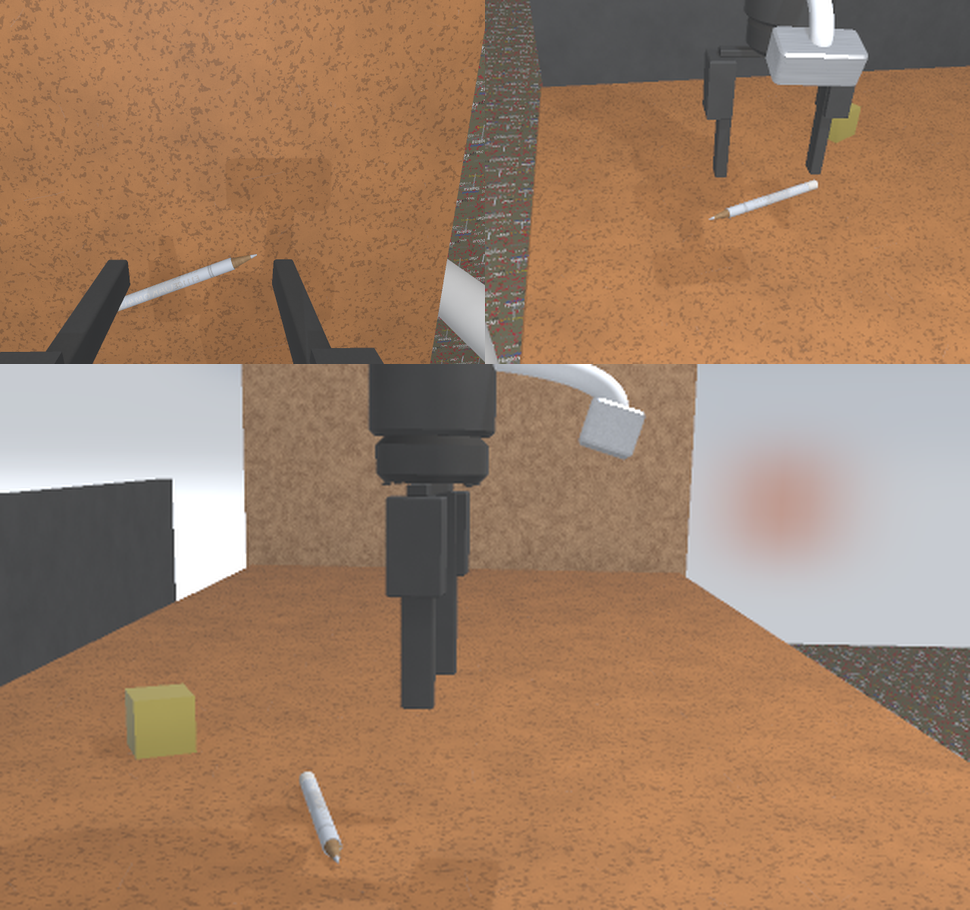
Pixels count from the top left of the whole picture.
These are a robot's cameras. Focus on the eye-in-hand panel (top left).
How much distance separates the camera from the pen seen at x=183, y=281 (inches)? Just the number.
9.7
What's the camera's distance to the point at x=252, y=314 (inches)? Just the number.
10.9
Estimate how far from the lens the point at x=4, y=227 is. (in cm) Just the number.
23.0
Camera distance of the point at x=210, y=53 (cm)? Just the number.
20.6
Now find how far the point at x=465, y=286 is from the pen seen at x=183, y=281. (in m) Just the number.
0.476
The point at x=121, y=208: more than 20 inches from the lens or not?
no
